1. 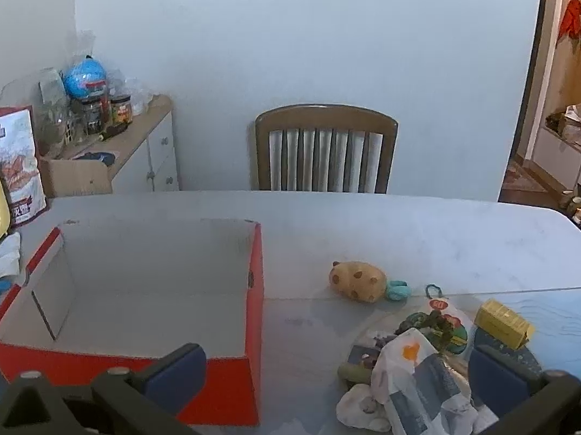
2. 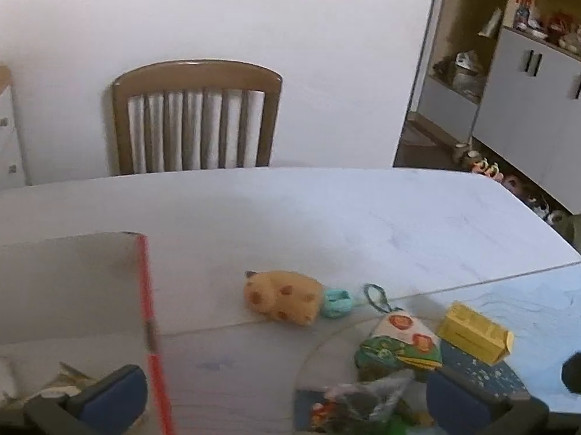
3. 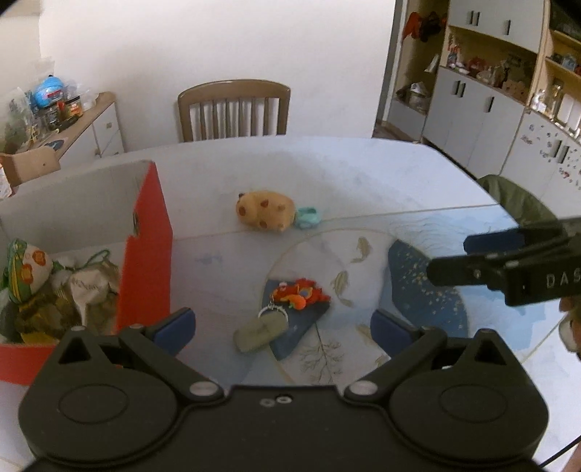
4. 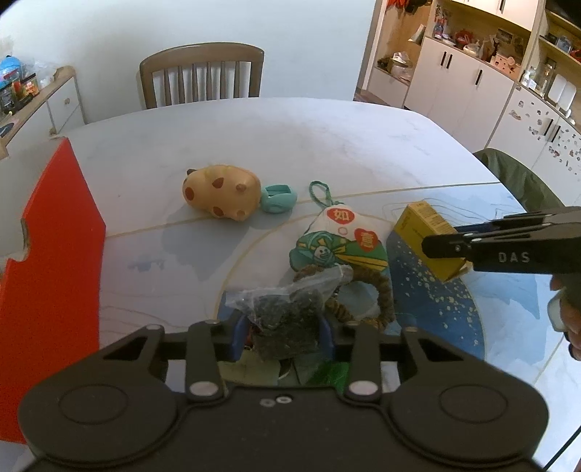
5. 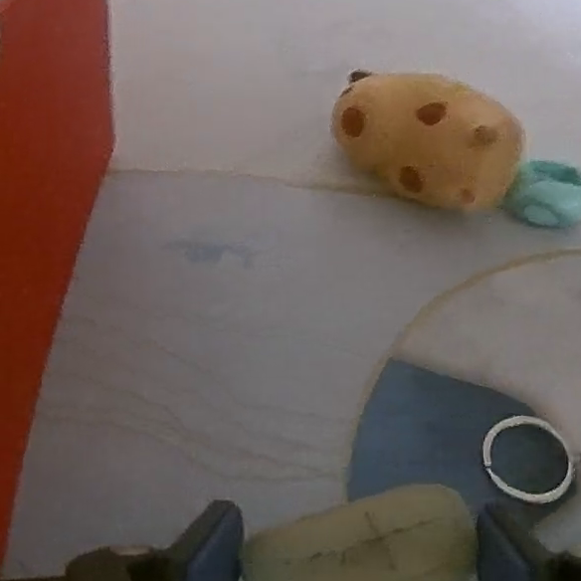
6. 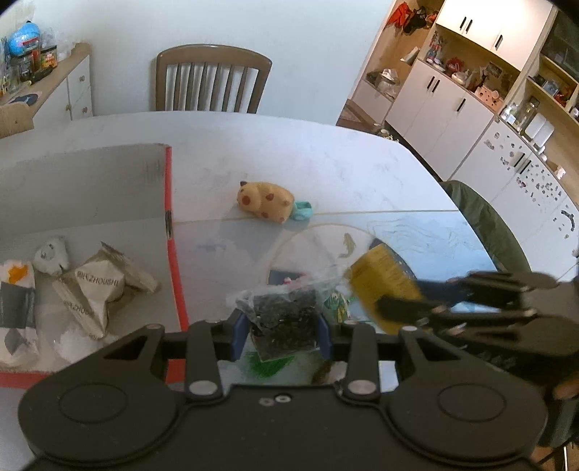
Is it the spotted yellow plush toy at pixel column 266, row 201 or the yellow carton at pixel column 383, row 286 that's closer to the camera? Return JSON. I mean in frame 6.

{"value": "yellow carton"}

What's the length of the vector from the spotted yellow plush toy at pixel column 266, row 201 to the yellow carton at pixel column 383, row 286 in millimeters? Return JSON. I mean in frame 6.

{"value_mm": 200}

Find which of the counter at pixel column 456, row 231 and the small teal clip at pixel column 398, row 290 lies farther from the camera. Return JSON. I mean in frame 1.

{"value": "counter"}

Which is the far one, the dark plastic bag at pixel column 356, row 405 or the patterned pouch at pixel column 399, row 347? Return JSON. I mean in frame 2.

{"value": "patterned pouch"}

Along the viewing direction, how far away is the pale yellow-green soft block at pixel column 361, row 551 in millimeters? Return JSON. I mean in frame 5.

{"value_mm": 143}

